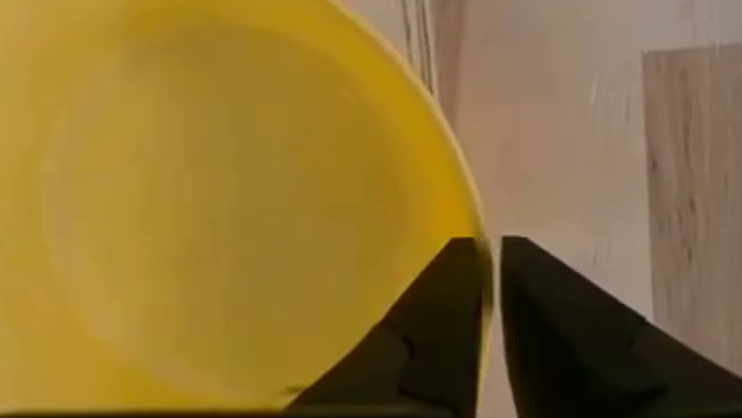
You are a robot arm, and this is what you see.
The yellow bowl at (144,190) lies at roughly 16 centimeters from the camera.
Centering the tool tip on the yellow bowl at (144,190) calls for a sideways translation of 8 centimeters left.
